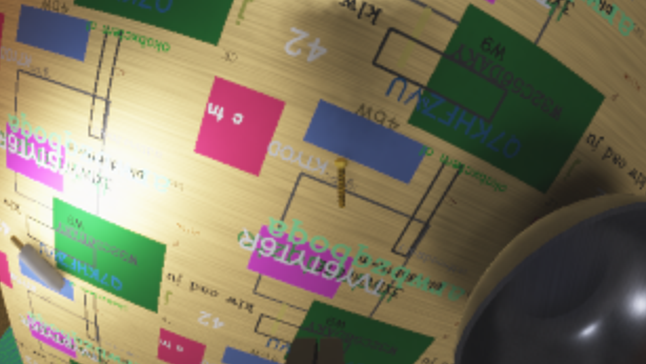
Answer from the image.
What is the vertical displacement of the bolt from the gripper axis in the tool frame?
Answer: 0.6 in up.
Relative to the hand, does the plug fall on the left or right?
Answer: Left.
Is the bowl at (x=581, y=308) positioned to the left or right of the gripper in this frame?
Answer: Right.
